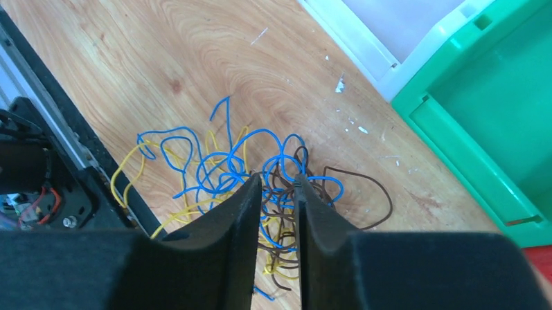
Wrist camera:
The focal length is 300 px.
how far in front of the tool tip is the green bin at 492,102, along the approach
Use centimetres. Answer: Around 8.0 cm.
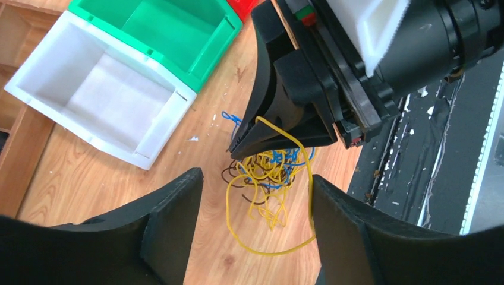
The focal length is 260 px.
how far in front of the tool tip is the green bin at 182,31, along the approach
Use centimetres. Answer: Around 30.2 cm.
